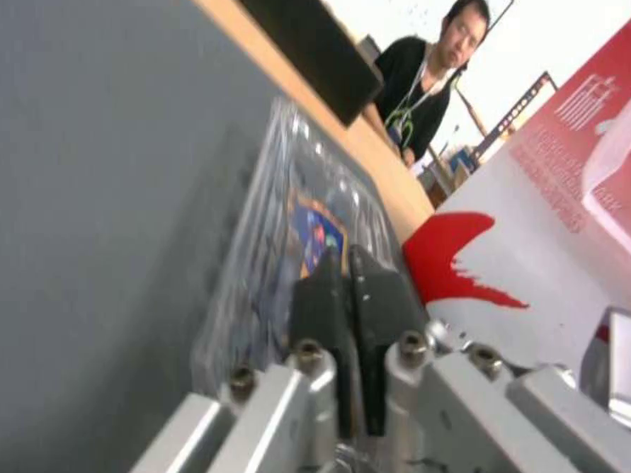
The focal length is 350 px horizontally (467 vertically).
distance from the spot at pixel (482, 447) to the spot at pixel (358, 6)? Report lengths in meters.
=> It comes to 2.517 m.
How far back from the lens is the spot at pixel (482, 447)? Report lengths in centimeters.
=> Around 6.9 cm.
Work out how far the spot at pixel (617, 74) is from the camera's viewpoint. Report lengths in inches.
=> It's roughly 11.7 in from the lens.
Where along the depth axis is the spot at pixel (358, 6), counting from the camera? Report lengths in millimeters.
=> Estimated at 2285 mm.
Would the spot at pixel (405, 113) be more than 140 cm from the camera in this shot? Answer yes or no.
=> Yes.
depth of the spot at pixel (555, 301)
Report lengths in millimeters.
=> Maybe 273 mm.
